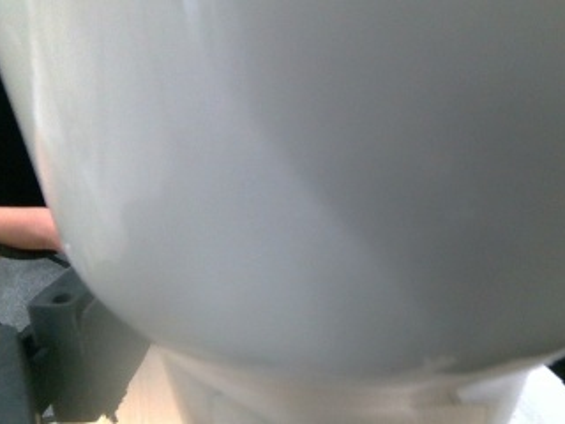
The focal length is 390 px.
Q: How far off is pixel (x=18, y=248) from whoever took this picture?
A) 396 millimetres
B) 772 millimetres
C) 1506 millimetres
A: A) 396 millimetres
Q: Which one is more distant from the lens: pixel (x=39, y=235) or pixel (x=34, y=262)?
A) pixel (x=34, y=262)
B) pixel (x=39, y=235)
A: A) pixel (x=34, y=262)
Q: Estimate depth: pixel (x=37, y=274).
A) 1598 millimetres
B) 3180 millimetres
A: A) 1598 millimetres
